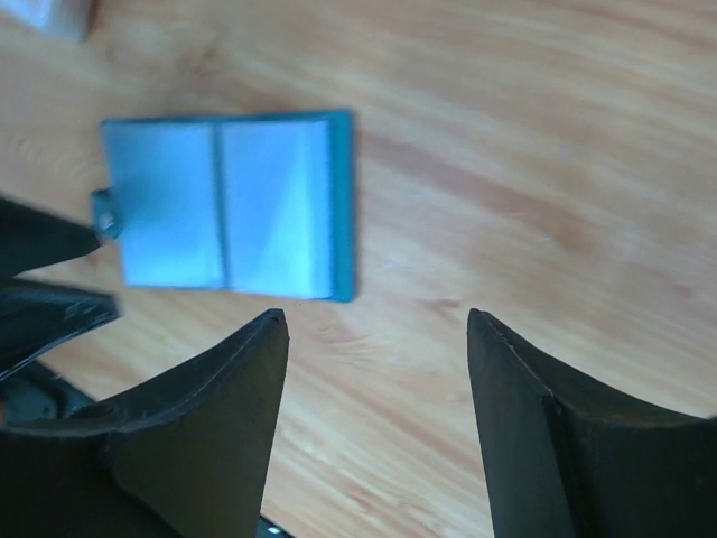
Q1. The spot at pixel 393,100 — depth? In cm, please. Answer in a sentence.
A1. The spot at pixel 393,100 lies at roughly 24.0 cm from the camera.

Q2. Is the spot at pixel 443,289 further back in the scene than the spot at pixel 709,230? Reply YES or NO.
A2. YES

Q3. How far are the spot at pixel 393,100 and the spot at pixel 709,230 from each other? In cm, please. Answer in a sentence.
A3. The distance from the spot at pixel 393,100 to the spot at pixel 709,230 is 15.4 cm.

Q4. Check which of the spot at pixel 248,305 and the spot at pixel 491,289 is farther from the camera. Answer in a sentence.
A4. Of the spot at pixel 248,305 and the spot at pixel 491,289, the one sitting further away is the spot at pixel 248,305.

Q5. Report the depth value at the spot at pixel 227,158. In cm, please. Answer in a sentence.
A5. In this image, the depth of the spot at pixel 227,158 is roughly 27.1 cm.

